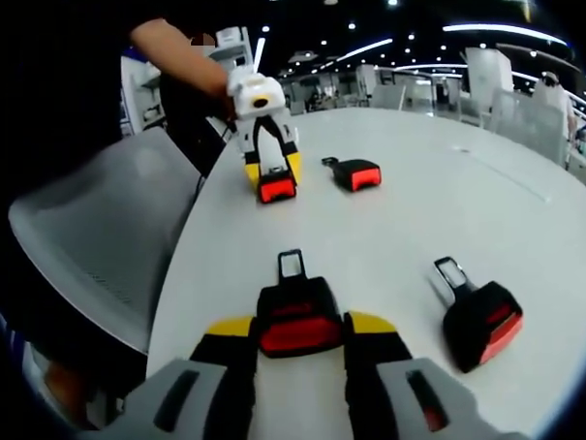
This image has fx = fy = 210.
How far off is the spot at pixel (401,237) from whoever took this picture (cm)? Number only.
17.3
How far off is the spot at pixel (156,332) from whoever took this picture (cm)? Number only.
13.1
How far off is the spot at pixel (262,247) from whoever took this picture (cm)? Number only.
20.4
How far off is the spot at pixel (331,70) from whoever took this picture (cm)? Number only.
490.2
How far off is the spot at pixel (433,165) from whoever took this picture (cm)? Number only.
29.9
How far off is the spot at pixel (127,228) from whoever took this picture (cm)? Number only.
19.3
